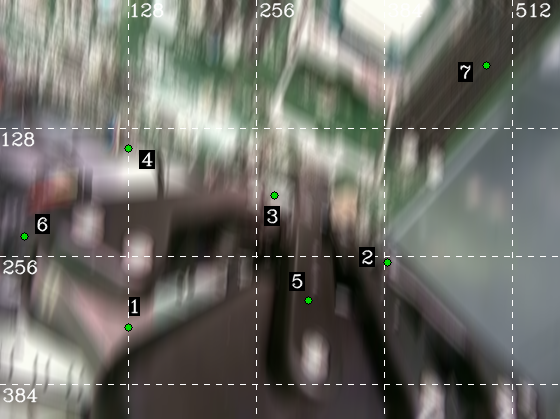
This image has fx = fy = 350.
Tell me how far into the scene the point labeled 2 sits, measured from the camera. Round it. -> Approximately 12 cm
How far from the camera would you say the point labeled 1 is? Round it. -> Approximately 7 cm
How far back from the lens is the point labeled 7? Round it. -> Approximately 19 cm
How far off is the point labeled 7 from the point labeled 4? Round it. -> Approximately 21 cm
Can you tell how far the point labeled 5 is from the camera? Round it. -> Approximately 8 cm
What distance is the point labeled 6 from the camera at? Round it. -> Approximately 14 cm
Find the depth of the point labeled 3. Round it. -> Approximately 14 cm
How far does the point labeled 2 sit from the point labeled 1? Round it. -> Approximately 9 cm
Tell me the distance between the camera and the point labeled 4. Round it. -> Approximately 21 cm
